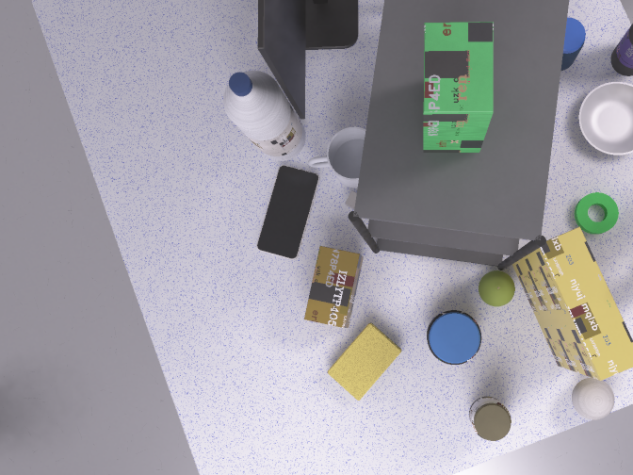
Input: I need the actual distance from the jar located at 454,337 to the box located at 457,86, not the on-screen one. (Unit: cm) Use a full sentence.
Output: The straight-line distance between the jar located at 454,337 and the box located at 457,86 is 52.8cm.
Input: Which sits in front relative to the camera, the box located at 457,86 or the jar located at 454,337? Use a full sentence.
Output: For the box located at 457,86 versus the jar located at 454,337, closer to the camera is the box.
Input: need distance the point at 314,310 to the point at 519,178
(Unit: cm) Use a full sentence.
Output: The actual distance between the point at 314,310 and the point at 519,178 is close to 48.0cm.
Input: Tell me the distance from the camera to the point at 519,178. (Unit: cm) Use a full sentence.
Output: Along the camera's viewing axis, the point at 519,178 is 85.0cm out.
